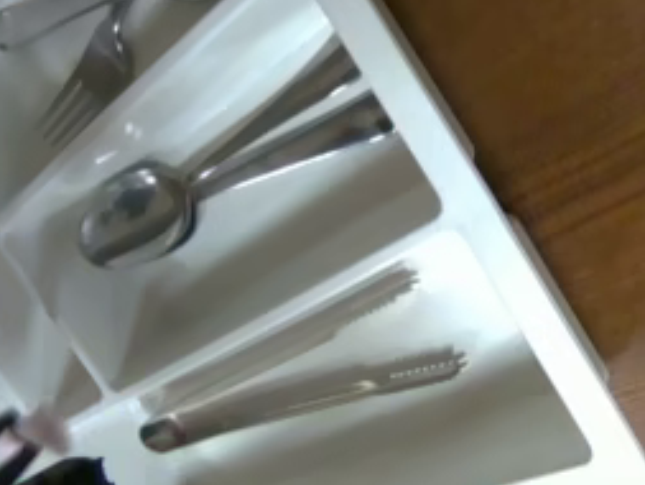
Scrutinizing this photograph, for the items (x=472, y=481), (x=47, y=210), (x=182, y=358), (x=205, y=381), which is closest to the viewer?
(x=472, y=481)

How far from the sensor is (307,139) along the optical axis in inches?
13.99

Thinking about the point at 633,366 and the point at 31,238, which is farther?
the point at 31,238

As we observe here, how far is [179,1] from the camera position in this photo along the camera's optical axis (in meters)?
0.363

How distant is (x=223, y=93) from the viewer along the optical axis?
0.369 metres

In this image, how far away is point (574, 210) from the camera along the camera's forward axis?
0.984 feet

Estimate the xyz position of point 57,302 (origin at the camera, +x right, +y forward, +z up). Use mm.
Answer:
(-126, 447, -29)

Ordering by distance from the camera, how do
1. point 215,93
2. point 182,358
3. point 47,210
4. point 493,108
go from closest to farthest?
point 493,108 < point 215,93 < point 182,358 < point 47,210

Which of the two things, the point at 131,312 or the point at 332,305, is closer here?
the point at 332,305

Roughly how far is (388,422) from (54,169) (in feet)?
0.616

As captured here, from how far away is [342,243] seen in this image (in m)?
0.344

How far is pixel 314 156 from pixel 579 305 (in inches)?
5.00

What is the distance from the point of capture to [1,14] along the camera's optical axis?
1.428 feet

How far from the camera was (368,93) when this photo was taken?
1.080 feet

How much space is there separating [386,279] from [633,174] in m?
0.122

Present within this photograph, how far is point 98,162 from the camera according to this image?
401 millimetres

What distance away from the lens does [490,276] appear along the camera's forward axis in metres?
0.272

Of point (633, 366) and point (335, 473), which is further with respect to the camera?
point (335, 473)

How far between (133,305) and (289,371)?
0.293 feet

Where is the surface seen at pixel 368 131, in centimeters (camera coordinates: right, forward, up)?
(2.0, 33.7, 4.5)

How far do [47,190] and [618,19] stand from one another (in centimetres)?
27.0

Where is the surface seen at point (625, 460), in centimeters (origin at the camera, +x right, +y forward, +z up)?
(10.2, 27.0, -7.4)

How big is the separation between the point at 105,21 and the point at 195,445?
0.240m
